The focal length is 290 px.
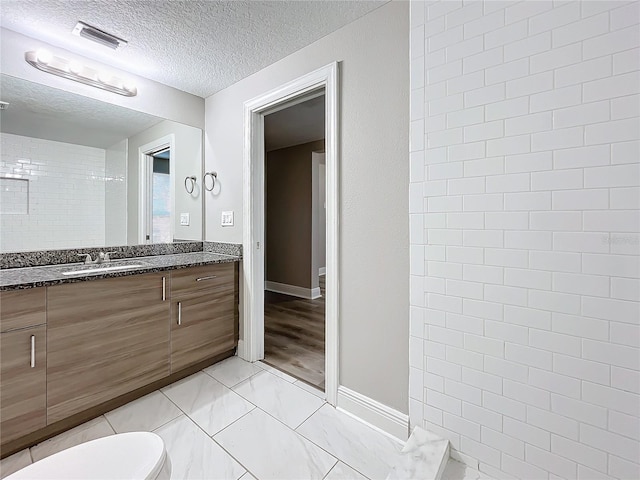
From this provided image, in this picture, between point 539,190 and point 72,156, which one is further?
point 72,156

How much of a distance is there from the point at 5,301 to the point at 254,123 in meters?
1.84

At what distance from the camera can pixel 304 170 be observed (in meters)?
4.73

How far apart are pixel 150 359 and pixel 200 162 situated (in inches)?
68.0

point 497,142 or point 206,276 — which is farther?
point 206,276

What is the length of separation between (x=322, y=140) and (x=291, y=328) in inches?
114

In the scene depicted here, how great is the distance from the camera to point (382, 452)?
1.46 metres

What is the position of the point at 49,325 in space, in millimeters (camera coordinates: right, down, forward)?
(-1393, 440, 1483)

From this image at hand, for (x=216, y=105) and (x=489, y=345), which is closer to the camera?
(x=489, y=345)

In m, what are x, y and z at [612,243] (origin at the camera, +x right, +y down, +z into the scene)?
(1.03, 0.01, 1.01)

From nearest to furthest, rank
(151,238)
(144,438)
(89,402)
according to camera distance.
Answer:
(144,438)
(89,402)
(151,238)

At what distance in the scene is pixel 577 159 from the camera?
1054 mm

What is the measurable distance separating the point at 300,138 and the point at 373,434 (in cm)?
391

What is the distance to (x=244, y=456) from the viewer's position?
1.43 metres

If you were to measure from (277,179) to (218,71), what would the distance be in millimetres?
2858

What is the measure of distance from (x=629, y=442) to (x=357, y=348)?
1117mm

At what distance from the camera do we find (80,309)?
159 cm

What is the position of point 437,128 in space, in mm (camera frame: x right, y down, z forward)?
(556, -527, 1362)

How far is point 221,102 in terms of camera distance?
2.58m

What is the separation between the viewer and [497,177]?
3.97ft

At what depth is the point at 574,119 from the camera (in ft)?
3.46

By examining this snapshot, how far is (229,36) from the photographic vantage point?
1821 mm

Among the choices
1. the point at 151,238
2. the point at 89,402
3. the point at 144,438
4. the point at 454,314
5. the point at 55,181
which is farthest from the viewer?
the point at 151,238
